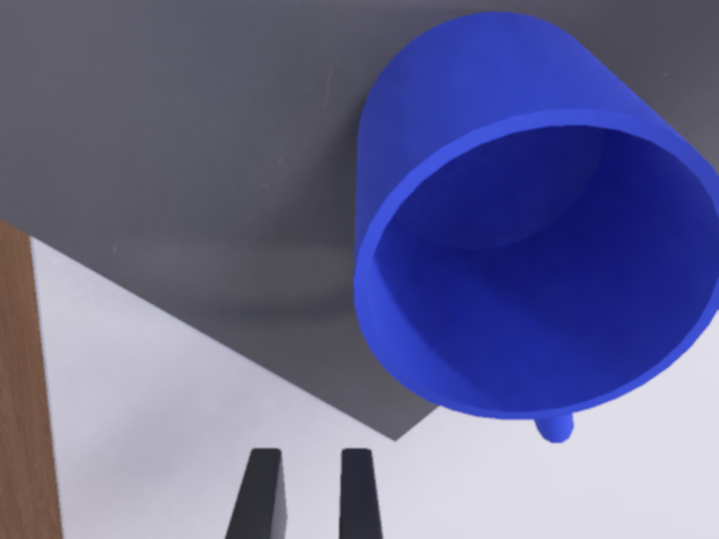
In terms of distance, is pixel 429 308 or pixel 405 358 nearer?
pixel 405 358

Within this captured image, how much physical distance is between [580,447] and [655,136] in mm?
199

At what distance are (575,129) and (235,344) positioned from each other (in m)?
0.14

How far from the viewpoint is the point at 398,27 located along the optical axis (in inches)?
7.11

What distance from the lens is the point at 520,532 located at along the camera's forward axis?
31.5 centimetres

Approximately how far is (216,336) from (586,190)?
14.4 cm

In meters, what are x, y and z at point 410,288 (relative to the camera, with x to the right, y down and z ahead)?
(0.015, 0.005, 0.182)

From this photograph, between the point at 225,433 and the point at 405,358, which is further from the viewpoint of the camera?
the point at 225,433

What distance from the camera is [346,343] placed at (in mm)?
246

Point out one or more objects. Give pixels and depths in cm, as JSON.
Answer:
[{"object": "mug", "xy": [525, 226], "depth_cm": 21.2}]

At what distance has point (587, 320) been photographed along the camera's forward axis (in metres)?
0.17

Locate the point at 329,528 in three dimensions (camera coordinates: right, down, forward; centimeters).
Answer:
(-1.5, 12.9, 31.5)

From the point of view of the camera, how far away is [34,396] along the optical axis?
1.35 metres

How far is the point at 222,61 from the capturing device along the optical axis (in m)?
0.19

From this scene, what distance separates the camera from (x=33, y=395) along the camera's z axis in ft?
4.44

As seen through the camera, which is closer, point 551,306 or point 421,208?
point 551,306

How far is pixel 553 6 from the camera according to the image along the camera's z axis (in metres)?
0.18

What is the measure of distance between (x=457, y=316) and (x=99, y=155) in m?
0.12
